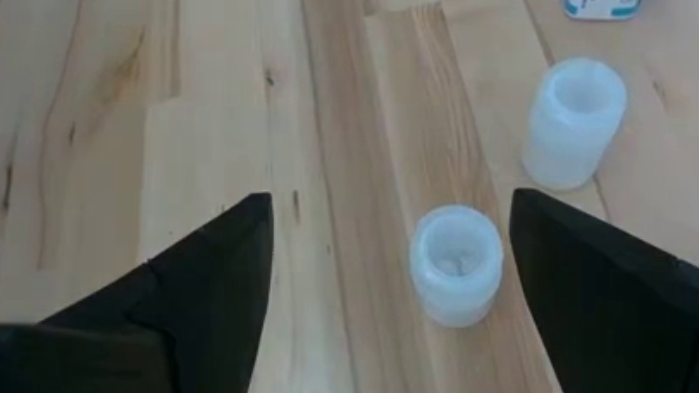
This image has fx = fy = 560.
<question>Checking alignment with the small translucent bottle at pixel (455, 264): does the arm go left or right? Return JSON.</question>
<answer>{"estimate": "right"}</answer>
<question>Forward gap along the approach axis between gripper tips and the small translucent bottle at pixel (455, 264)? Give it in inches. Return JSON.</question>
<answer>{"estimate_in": 2.5}</answer>
